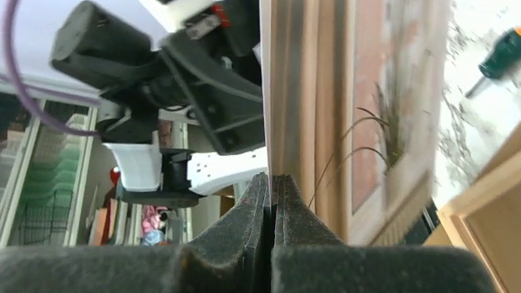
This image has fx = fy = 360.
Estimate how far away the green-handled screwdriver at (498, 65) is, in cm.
40.5
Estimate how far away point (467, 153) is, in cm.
44.9
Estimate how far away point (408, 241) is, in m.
0.509
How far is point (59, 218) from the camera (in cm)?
199.6
